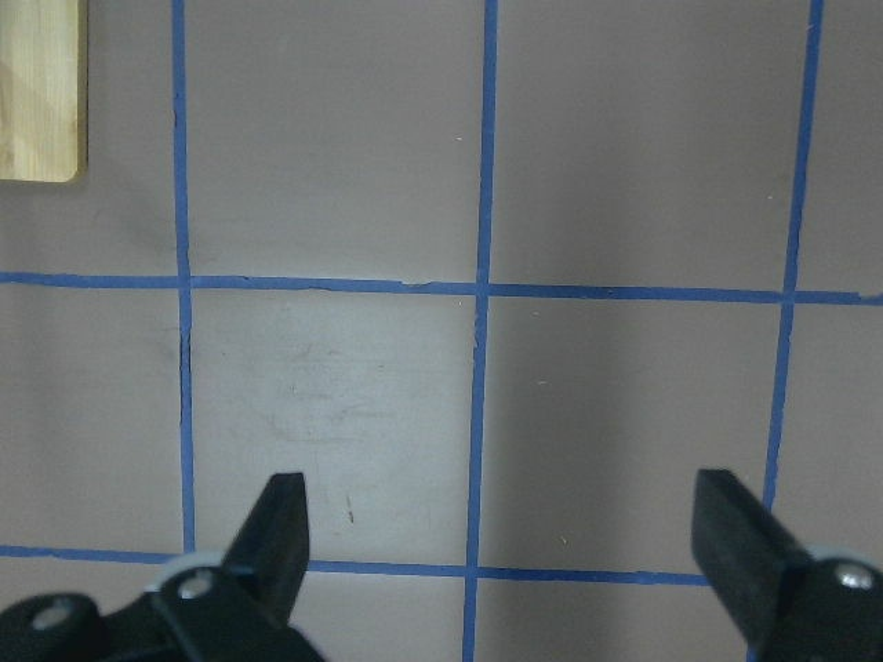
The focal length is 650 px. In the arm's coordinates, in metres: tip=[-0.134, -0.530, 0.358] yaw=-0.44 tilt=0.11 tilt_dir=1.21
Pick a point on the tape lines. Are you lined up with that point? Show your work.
Tape lines: pixel (482, 290)
Where the gripper would land: (481, 331)
Offset right in the picture ≈ 0.001 m
Offset up in the picture ≈ 0.033 m
Picture right, in the arm's axes = (cos(yaw), sin(yaw)) = (cos(-0.44), sin(-0.44)) = (0.905, -0.426)
Picture up, in the arm's axes = (-sin(yaw), cos(yaw)) = (0.426, 0.905)
Move = offset right × picture right + offset up × picture up = 0.001 × (0.905, -0.426) + 0.033 × (0.426, 0.905) = (0.015, 0.029) m
Target = tip + move = (-0.134, -0.530) + (0.015, 0.029) = (-0.119, -0.501) m
Length of the move = √(0.015² + 0.029²) = 0.033 m
Lined up (within 0.02 m)? 0.033 ≥ 0.02, so no
